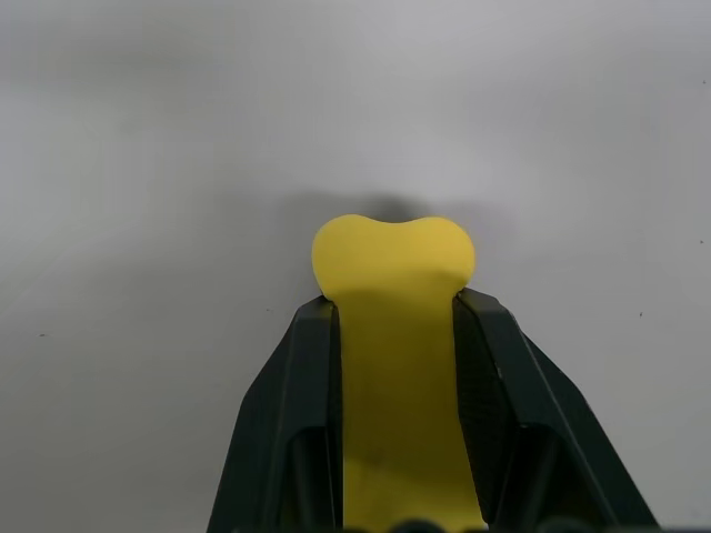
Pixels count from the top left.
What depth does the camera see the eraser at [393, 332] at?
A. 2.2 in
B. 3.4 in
B

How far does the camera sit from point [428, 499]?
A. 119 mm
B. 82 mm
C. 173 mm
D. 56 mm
B

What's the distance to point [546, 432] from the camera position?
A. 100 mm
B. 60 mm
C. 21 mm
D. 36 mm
B

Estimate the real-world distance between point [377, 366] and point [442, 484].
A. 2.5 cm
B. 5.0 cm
A

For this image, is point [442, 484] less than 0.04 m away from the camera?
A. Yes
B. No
B

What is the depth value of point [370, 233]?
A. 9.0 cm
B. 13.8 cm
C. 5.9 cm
A

